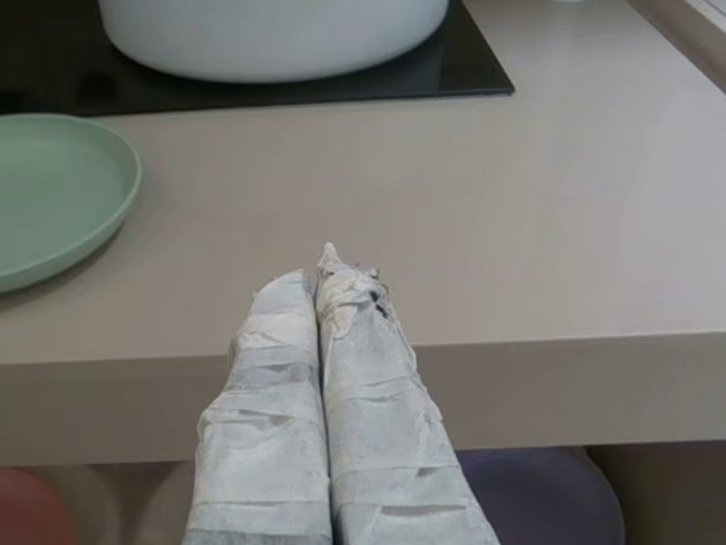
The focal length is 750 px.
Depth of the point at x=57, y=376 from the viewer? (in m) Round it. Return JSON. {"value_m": 0.35}
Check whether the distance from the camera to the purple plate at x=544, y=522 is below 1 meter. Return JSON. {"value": true}
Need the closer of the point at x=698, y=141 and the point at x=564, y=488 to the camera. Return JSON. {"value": "point at x=698, y=141"}
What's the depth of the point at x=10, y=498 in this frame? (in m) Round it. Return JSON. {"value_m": 0.72}
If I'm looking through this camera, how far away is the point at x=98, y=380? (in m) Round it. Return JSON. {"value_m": 0.35}
